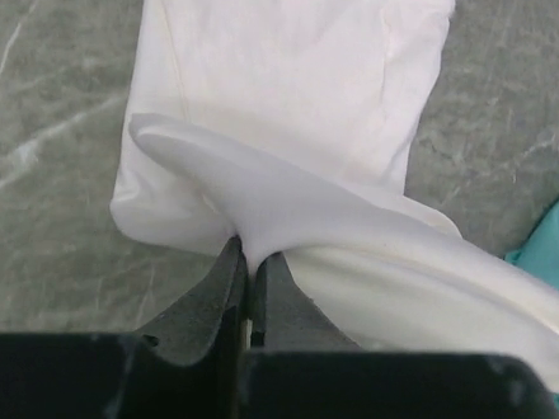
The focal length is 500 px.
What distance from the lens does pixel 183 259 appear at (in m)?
0.338

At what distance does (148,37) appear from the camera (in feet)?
1.041

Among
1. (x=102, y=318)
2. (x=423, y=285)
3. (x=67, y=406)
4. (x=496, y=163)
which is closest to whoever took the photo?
(x=67, y=406)

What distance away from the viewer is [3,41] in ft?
0.908

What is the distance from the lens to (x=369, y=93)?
402 millimetres

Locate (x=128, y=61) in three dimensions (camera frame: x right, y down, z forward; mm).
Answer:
(-96, -94, 312)

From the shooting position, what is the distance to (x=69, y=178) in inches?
11.77

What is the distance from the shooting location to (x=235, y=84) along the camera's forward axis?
349 mm

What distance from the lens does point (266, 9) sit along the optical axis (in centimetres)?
35.9

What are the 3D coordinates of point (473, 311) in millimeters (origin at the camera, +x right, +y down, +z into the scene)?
(80, 42, 207)

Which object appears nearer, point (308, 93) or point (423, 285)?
point (423, 285)

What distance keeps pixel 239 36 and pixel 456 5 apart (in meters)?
0.233

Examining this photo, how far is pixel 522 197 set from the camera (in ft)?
1.703

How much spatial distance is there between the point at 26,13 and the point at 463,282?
27.5 cm

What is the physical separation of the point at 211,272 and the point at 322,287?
0.210 feet

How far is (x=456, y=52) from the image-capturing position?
461 millimetres

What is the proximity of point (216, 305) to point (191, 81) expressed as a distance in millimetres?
264

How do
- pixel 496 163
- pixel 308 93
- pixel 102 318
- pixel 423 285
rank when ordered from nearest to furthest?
pixel 423 285 → pixel 102 318 → pixel 308 93 → pixel 496 163

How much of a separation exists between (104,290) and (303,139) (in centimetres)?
17.6

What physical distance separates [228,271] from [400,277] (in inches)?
3.31

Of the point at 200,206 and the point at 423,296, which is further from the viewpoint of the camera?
the point at 200,206

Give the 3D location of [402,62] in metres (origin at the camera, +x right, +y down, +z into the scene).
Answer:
(0.103, -0.123, 0.413)

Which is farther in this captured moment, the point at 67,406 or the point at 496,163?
the point at 496,163
